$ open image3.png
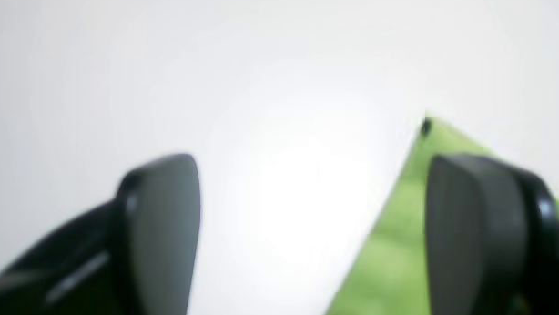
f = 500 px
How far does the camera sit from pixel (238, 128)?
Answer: approx. 8.1 in
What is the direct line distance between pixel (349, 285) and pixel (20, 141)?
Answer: approx. 5.3 in
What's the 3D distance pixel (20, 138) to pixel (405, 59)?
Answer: approx. 6.3 in
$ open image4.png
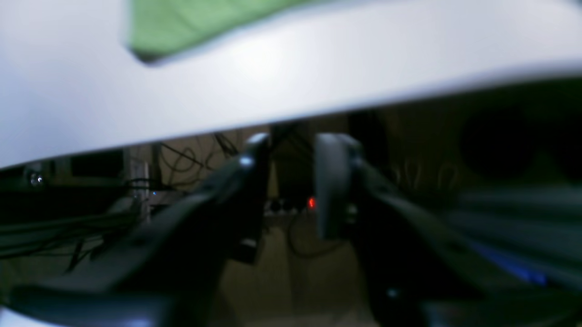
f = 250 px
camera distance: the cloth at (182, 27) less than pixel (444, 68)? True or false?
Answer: false
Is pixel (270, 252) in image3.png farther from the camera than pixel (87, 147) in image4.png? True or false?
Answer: false
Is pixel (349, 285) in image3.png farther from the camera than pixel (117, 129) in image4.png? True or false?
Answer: false
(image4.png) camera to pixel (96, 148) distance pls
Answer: approx. 8.3 in
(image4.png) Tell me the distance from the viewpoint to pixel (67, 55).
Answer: approx. 8.7 in
